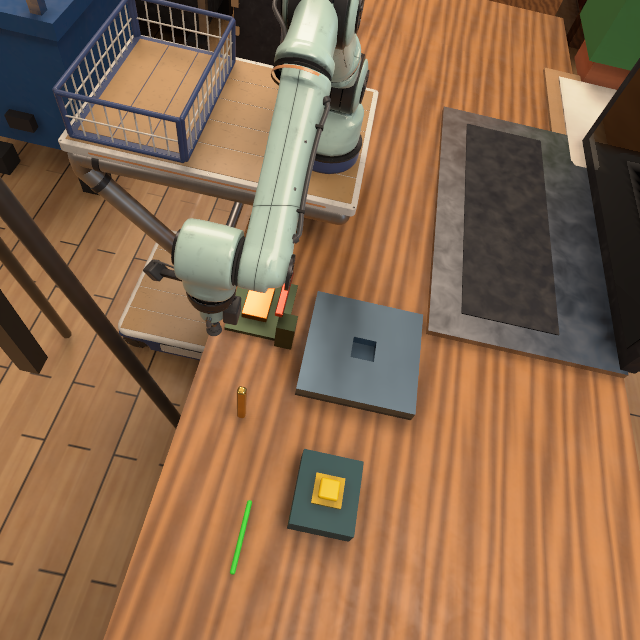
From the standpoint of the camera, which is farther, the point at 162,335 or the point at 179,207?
the point at 179,207

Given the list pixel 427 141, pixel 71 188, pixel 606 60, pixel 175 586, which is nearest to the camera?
pixel 175 586

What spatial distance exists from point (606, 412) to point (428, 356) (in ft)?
1.423

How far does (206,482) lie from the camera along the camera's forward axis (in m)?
0.980

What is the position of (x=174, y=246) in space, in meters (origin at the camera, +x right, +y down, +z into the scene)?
(-0.180, -0.091, 0.624)

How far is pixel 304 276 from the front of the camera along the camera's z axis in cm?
127.0

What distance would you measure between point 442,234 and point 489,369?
404 millimetres

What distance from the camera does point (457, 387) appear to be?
1.163 m

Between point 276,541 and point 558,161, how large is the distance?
1.427m

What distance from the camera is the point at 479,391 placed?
1166 mm

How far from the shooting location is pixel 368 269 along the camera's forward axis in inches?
51.57

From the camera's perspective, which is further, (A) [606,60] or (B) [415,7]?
(B) [415,7]

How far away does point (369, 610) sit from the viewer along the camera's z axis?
90.3 centimetres

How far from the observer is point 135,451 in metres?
1.751

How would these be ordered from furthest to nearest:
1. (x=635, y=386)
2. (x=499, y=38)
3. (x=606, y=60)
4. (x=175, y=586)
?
(x=635, y=386), (x=499, y=38), (x=606, y=60), (x=175, y=586)

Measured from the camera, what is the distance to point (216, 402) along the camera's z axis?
106.7 centimetres

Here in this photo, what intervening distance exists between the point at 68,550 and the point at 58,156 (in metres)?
1.787

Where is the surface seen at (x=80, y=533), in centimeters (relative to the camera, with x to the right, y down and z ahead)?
(-75.8, 67.5, 159.7)

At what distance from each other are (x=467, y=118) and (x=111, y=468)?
1677 mm

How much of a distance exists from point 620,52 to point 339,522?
5.998 feet

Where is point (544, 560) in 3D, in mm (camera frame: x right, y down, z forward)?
(440, 471, 988)

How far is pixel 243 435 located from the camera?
1.038m

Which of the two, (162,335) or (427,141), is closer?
(427,141)
